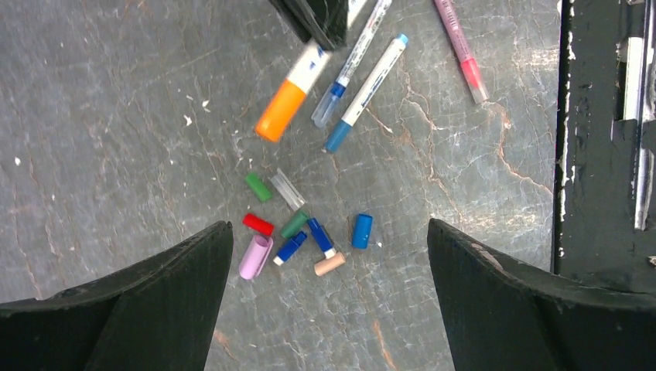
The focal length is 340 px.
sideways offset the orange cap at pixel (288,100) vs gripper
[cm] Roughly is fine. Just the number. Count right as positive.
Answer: -2
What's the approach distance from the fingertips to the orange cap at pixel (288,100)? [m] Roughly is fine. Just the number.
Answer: 0.06
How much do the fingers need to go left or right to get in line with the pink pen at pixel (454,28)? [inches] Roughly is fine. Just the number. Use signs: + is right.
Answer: 4
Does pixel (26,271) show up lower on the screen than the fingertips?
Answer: yes
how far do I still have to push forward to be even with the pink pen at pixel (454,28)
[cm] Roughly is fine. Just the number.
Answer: 21
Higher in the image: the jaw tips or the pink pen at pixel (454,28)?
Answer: the pink pen at pixel (454,28)
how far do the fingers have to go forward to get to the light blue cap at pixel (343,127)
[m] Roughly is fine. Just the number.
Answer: 0.16
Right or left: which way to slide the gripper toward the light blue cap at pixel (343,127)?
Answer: right
